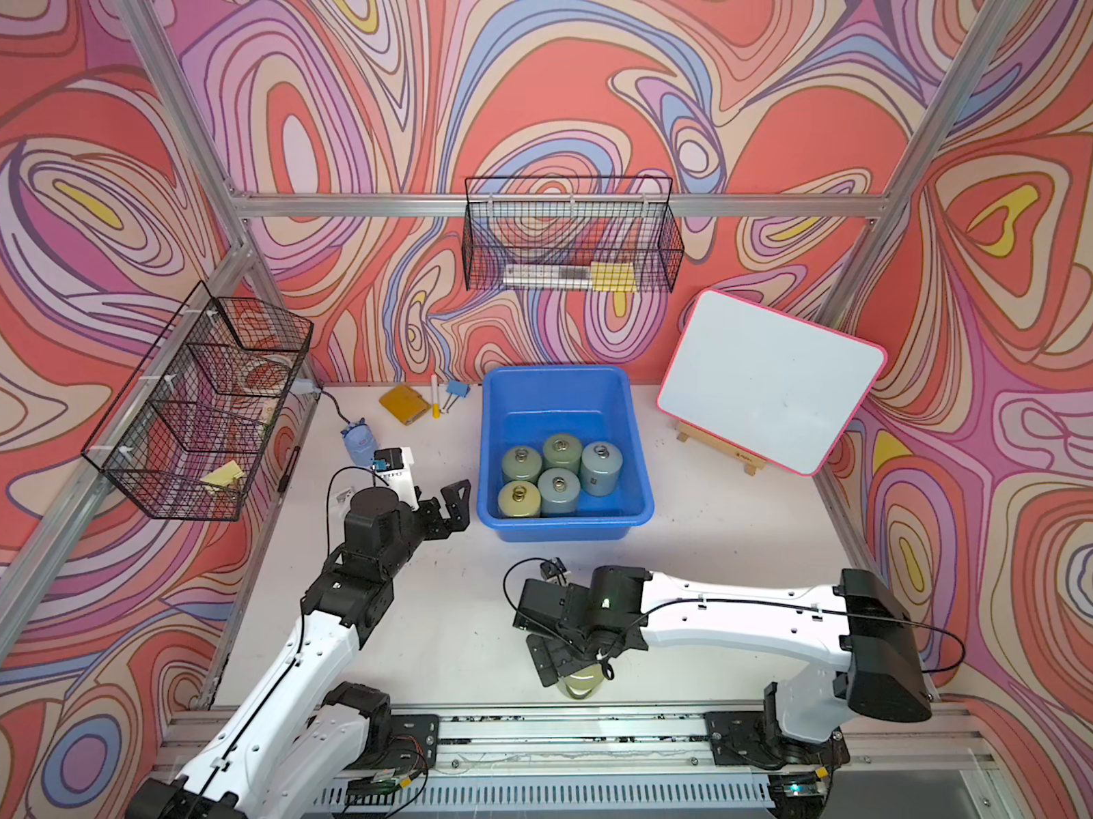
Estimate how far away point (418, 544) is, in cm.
68.4
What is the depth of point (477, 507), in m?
0.870
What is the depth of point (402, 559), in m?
0.650
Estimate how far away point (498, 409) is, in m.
1.137
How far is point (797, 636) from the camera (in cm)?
43.9
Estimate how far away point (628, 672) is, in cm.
82.2
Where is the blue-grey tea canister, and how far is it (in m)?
(559, 489), 0.927 m
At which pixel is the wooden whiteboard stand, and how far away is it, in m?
(685, 432), 1.080 m
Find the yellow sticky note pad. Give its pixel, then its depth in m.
(406, 405), 1.175 m
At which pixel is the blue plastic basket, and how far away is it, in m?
(520, 406), 1.148 m
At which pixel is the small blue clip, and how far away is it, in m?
(455, 388), 1.214 m
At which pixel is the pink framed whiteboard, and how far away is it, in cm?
(785, 401), 97.0 cm
